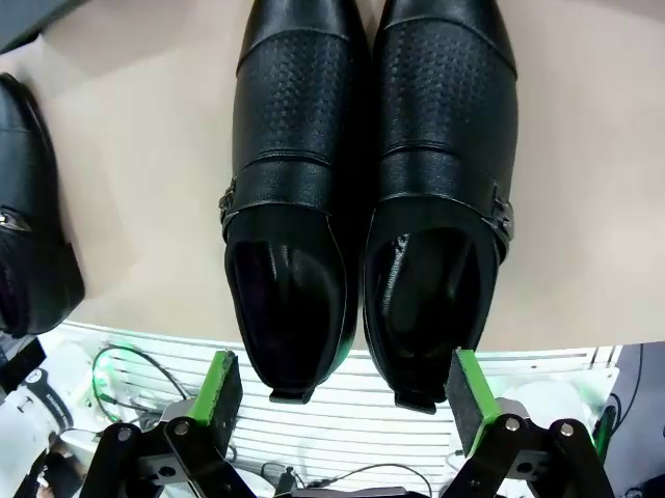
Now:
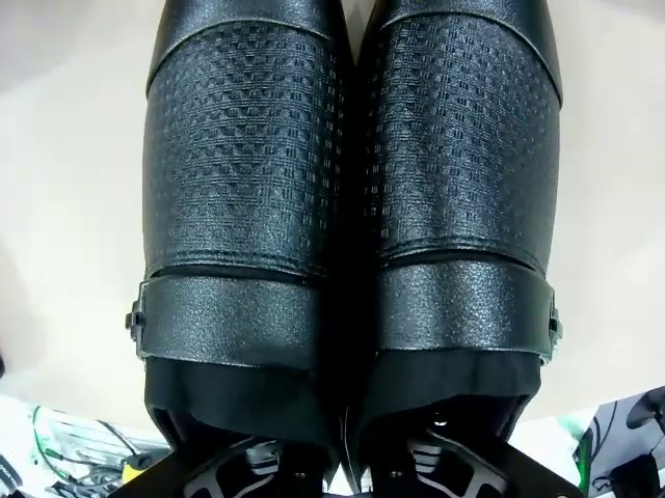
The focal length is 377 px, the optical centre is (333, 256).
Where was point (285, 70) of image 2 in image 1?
[324, 57]
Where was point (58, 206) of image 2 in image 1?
[164, 150]
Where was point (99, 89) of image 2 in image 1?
[202, 68]
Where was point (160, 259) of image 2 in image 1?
[251, 155]
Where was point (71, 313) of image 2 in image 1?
[161, 234]
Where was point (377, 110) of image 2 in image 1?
[377, 76]
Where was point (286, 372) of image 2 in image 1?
[318, 208]
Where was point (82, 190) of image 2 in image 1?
[185, 137]
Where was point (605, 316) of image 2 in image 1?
[585, 253]
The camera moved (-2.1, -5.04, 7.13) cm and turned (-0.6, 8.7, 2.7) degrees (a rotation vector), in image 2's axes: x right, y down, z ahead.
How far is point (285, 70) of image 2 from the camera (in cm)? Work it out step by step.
Match in image 1: (324, 57)
Lens distortion: too large to triangulate
Depth ≈ 9.3 cm
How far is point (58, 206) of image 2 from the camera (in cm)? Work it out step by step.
Match in image 1: (164, 150)
Lens distortion: too large to triangulate
Depth ≈ 16.9 cm
